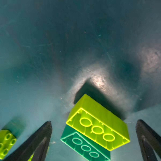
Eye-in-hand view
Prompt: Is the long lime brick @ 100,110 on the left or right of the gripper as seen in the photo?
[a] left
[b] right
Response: b

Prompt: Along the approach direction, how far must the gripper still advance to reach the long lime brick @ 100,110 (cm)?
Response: 0.9 cm

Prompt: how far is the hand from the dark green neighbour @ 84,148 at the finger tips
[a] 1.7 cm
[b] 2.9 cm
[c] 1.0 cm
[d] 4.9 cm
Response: d

